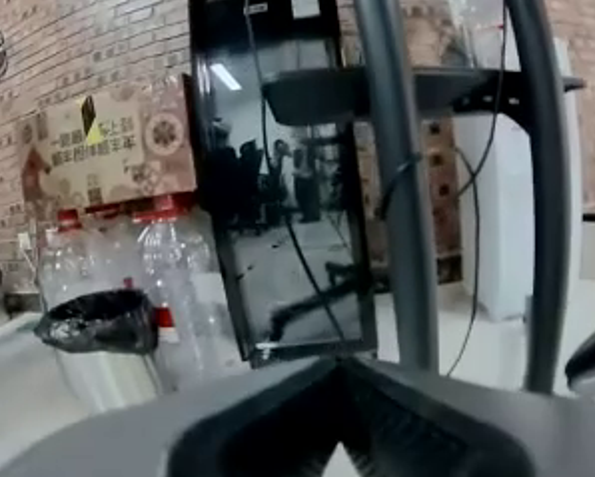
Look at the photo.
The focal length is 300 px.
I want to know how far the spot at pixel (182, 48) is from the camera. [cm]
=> 94 centimetres.
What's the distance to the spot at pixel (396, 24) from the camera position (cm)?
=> 23 centimetres.
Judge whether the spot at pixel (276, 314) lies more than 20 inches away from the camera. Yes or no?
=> Yes.
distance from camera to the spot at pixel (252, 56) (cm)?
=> 60 centimetres.
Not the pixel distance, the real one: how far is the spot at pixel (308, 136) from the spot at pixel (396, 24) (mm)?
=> 408 millimetres.
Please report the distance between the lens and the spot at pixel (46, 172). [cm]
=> 66 centimetres.
